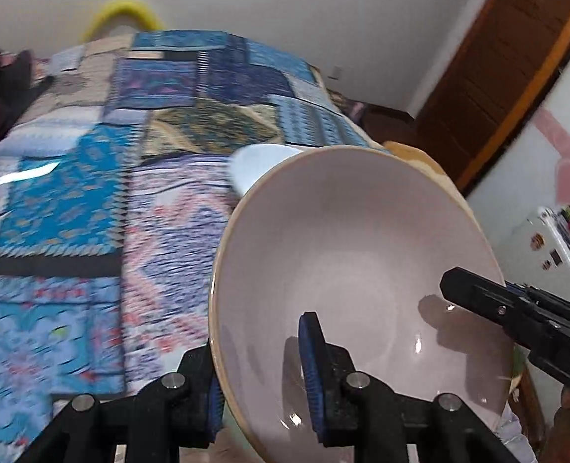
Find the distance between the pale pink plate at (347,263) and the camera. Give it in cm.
15.0 cm.
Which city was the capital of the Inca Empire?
Cusco was the capital of the Inca Empire.
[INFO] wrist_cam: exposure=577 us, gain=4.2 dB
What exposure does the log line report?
577 us
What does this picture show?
A black gripper is at a large, smooth, pale pink round dish, with a patterned patchwork cloth spread out behind it.
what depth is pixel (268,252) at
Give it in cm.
11.8 cm.
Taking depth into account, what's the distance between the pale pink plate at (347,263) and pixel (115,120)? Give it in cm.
44.4 cm.
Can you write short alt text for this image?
Black gripper by a pale pink dish in front of a patchwork cloth.
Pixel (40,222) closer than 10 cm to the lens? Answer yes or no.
No.
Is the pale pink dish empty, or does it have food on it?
Empty, no food on it
